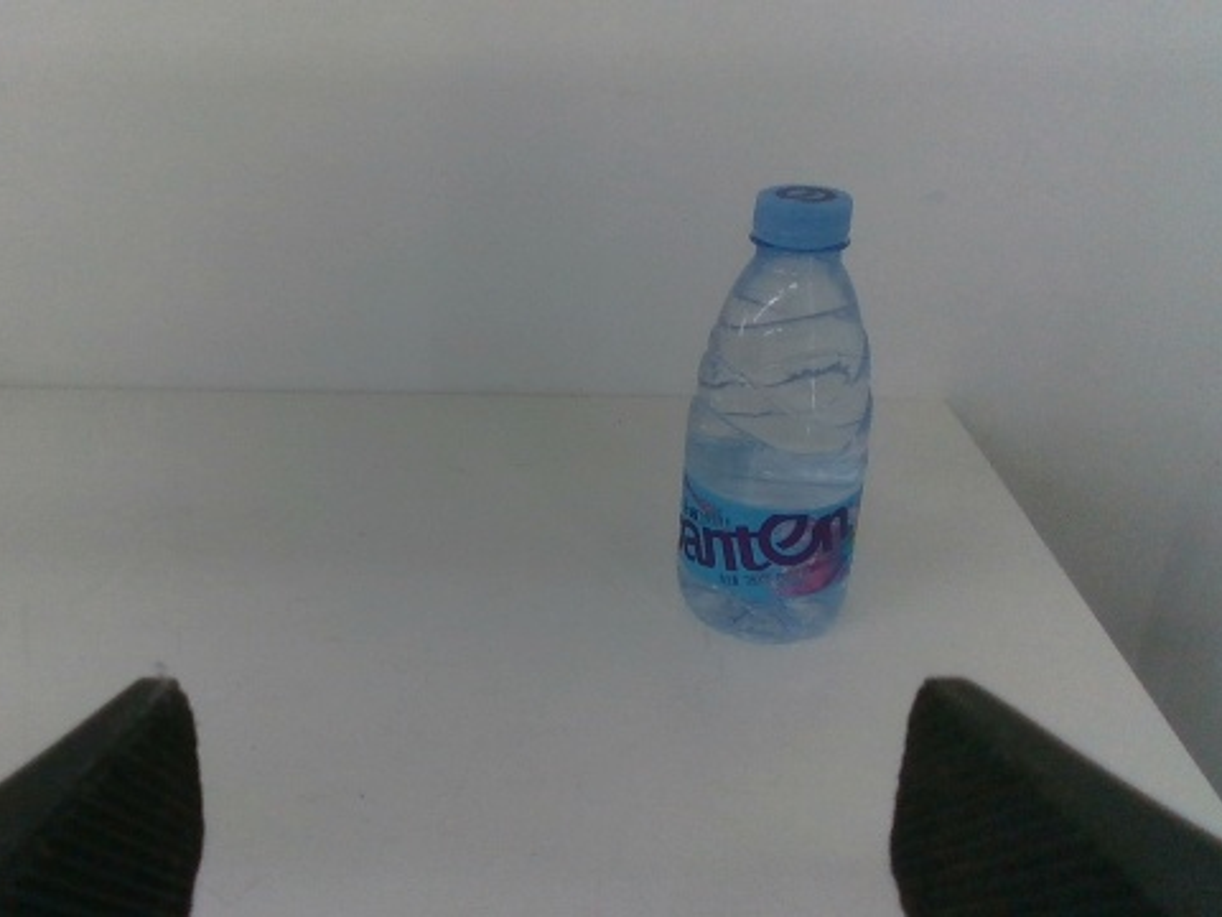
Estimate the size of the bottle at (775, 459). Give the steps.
True size ≈ 16.9 cm
Opposite edges: (760, 640), (798, 186)
Size in pixels = √((798 − 760)² + (640 − 186)²) = 456 px
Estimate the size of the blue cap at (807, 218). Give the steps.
True size ≈ 3.1 cm
Opposite edges: (754, 213), (848, 222)
Size in pixels = √((848 − 754)² + (222 − 213)²) = 94 px
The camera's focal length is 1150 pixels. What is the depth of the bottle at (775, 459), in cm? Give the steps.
Depth = focal length × true size / size in pixels = 1150 × 16.9 / 456 = 42.6 cm
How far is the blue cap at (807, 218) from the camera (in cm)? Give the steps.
Depth = focal length × true size / size in pixels = 1150 × 3.1 / 94 = 37.9 cm
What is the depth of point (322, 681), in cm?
42.7
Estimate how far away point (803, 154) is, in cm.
58.1
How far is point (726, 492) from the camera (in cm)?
41.7
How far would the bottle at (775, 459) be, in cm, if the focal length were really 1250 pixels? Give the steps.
Depth = focal length × true size / size in pixels = 1250 × 16.9 / 456 = 46.3 cm
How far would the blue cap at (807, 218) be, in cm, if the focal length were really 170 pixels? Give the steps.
Depth = focal length × true size / size in pixels = 170 × 3.1 / 94 = 5.6 cm
